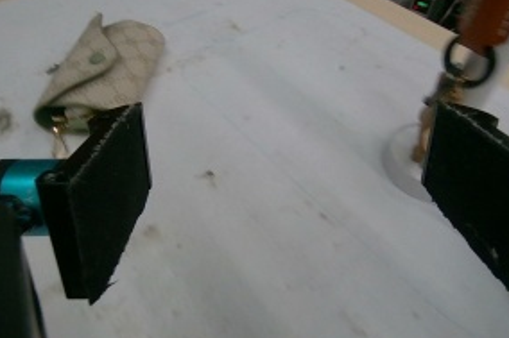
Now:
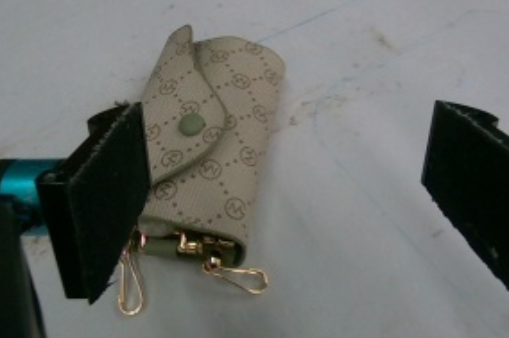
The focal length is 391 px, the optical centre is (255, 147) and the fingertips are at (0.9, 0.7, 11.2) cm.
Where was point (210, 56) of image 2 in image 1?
[113, 30]
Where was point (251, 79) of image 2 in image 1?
[138, 41]
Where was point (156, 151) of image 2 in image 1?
[75, 73]
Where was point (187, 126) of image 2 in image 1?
[93, 59]
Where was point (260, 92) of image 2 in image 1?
[144, 47]
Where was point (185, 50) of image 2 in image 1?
[97, 26]
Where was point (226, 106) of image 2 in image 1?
[120, 52]
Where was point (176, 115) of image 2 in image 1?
[88, 55]
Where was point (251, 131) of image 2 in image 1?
[136, 66]
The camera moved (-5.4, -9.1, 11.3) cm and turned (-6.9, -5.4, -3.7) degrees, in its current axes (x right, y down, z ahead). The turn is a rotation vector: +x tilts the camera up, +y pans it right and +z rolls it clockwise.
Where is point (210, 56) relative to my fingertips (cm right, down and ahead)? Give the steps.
In image 1: (113, 30)
Lens distortion: small
Without the rotation = (113, 30) rotated by (6.9, 5.4, 3.7) degrees = (157, -27)
Parallax in y = -27 - 56 = -83 px
Pixels from centre = -27 - 147 = -174 px
Depth = (focal length * move down - pixels from centre * move ahead) / parallax = (391 * (-9.1) - (-174) * 11.3) / (-83) = (-3558.1 - (-1966.2)) / (-83) = -1591.9 / (-83) = 19.2 cm
Right of the camera = (x - centre x) * depth / focal length = (210 - 255) * 19.2 / 391 = -2.2 cm
Down from the camera = (y - centre y) * depth / focal length = (56 - 147) * 19.2 / 391 = -4.5 cm
From the fingertips = (right, down, depth) - fingertips = (-2.2, -4.5, 19.2) - (0.9, 0.7, 11.2) = (-3.1, -5.2, 8.0) cm
Between the fingers? no
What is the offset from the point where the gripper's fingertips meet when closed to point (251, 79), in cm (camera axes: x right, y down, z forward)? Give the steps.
In image 1: (138, 41)
Lens distortion: small
Without the rotation = (138, 41) rotated by (6.9, 5.4, 3.7) degrees = (182, -15)
Parallax in y = -15 - 79 = -94 px
Pixels from centre = -15 - 147 = -162 px
Depth = (focal length * move down - pixels from centre * move ahead) / parallax = (391 * (-9.1) - (-162) * 11.3) / (-94) = (-3558.1 - (-1830.6)) / (-94) = -1727.5 / (-94) = 18.4 cm
Right of the camera = (x - centre x) * depth / focal length = (251 - 255) * 18.4 / 391 = -0.2 cm
Down from the camera = (y - centre y) * depth / focal length = (79 - 147) * 18.4 / 391 = -3.2 cm
From the fingertips = (right, down, depth) - fingertips = (-0.2, -3.2, 18.4) - (0.9, 0.7, 11.2) = (-1.1, -3.9, 7.2) cm
Between the fingers? no
